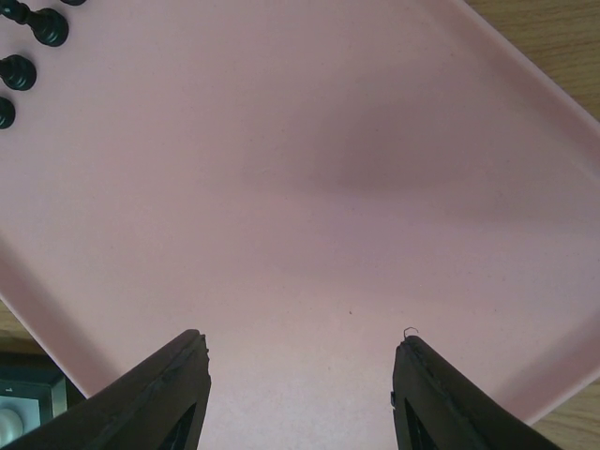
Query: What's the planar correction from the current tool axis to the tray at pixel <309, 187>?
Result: 0.1 cm to the right, 2.0 cm up
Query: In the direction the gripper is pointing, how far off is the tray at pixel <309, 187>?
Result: About 7.0 cm
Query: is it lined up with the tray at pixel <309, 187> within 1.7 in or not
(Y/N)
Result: Y
